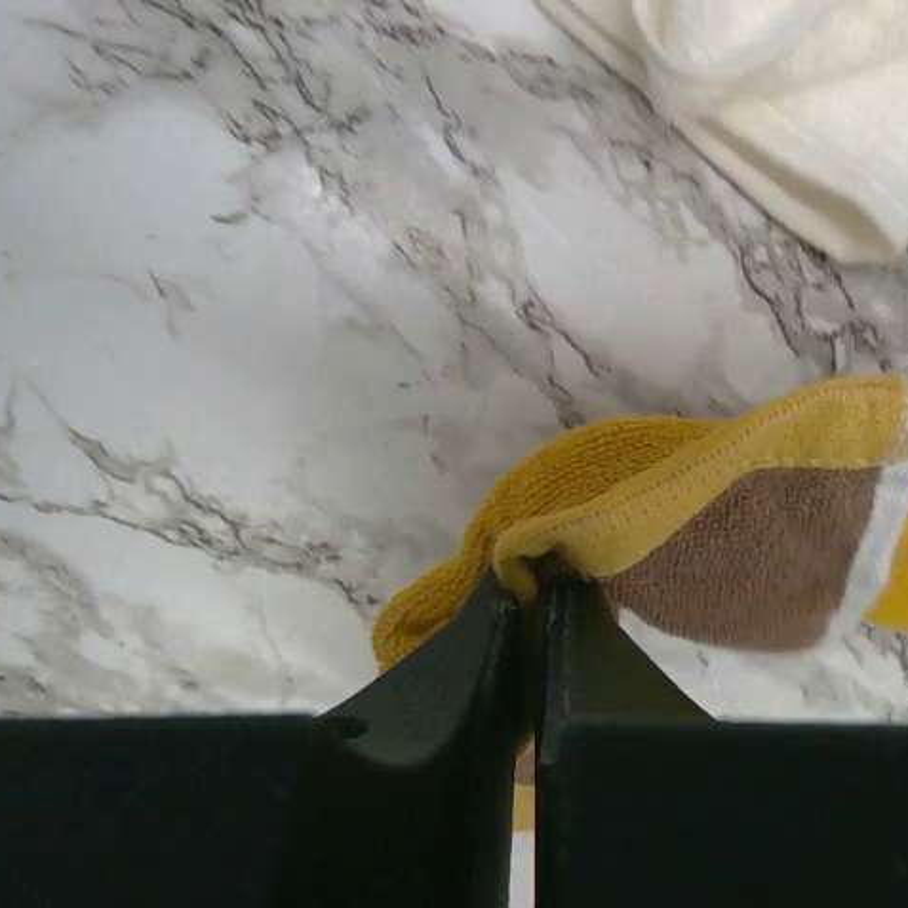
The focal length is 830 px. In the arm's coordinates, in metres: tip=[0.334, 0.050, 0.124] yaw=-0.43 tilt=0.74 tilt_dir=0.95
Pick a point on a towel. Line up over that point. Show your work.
Towel: at (836, 99)
Spot straight below the gripper: (490, 474)
Error right in the image ~ 0.104 m
Error up in the image ~ 0.112 m
Image right, in the arm's axes = (cos(yaw), sin(yaw)) = (cos(-0.43), sin(-0.43)) = (0.909, -0.417)
Image up, in the arm's axes = (-sin(yaw), cos(yaw)) = (0.417, 0.909)
Move = error right * image right + error up * image up = 0.104 * (0.909, -0.417) + 0.112 * (0.417, 0.909) = (0.141, 0.058) m
Goal = tip + move = (0.334, 0.050) + (0.141, 0.058) = (0.475, 0.108) m
Distance to move = sqrt(0.141**2 + 0.058**2) = 0.152 m
Lined up before the move (within 0.02 m)? 0.152 >= 0.02, so no
